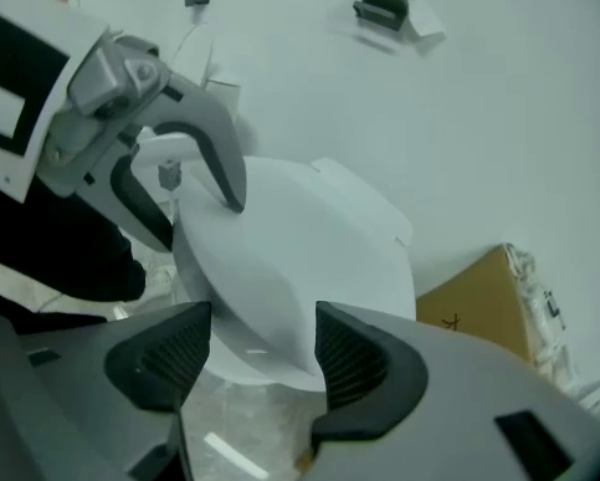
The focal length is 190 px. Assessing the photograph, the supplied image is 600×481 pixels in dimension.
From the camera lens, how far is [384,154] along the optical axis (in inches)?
25.60

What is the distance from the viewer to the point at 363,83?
21.41 inches

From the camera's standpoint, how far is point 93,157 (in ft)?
0.193

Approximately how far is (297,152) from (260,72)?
0.452 m

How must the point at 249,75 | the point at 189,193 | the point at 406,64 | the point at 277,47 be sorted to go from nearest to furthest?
the point at 189,193 < the point at 406,64 < the point at 277,47 < the point at 249,75

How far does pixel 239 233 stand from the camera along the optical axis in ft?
0.458

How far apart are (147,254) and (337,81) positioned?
1.043 metres

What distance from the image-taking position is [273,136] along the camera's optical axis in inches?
33.28

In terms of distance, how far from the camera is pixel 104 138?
58mm

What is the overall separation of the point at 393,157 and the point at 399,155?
23 millimetres

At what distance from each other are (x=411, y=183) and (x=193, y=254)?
76.0 cm

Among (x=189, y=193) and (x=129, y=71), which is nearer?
(x=129, y=71)

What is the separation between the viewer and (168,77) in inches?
2.34

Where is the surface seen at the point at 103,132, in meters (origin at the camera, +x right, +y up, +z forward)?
(-0.100, 0.053, 0.055)

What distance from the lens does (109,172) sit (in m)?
0.070

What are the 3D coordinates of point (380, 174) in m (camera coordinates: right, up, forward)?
(0.321, 0.246, 0.695)

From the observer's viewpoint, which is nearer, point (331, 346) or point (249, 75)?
point (331, 346)

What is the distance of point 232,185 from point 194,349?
0.352 ft

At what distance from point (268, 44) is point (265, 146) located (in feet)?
1.690

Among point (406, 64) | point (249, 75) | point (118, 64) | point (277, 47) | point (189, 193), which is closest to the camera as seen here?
point (118, 64)

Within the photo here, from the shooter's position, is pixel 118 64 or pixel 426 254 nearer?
pixel 118 64

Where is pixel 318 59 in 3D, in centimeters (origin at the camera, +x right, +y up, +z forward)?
(10.7, 70.6, 55.2)

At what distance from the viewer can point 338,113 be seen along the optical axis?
0.648 metres
